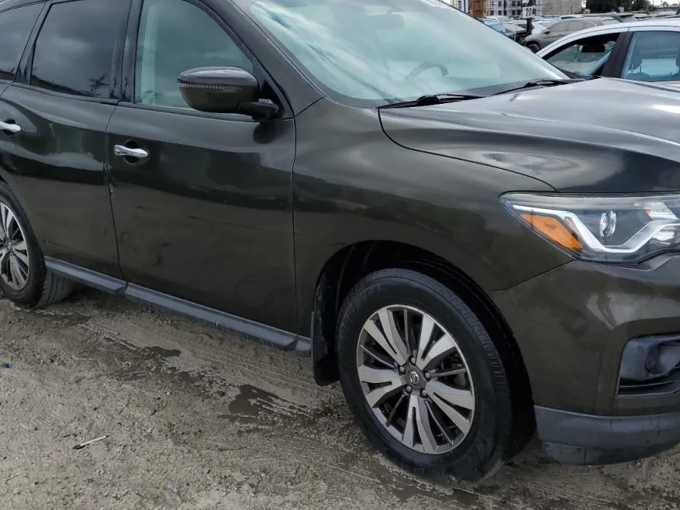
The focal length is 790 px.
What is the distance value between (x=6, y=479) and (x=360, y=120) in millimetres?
1879

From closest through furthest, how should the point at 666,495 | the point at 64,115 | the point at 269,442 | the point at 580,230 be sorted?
the point at 580,230, the point at 666,495, the point at 269,442, the point at 64,115

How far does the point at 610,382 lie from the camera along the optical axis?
222 centimetres

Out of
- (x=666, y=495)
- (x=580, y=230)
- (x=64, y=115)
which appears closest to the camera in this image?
(x=580, y=230)

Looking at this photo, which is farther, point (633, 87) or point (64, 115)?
point (64, 115)

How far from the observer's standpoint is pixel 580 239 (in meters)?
2.20

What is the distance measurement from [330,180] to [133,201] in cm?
119

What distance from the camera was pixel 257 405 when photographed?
354cm

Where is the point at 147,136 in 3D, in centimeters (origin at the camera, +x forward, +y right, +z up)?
(345, -82, 51)

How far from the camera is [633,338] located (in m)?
2.16

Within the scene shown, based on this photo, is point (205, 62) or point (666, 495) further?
point (205, 62)

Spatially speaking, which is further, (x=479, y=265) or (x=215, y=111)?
(x=215, y=111)

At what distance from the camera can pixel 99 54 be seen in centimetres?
385

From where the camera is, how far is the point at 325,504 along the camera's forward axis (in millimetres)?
2776

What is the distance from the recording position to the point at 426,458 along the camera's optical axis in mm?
2778

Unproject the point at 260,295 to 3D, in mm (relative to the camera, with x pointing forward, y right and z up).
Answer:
(3176, -310, -160)

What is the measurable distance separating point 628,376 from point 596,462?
0.32 m

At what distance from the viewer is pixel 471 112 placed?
272 cm

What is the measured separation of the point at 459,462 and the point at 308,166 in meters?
1.15

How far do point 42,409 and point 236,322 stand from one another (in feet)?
3.33

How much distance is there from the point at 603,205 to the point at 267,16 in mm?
1647

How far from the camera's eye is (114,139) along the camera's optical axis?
3607mm

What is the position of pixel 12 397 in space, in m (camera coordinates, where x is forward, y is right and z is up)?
(3.78, -1.49, -0.65)
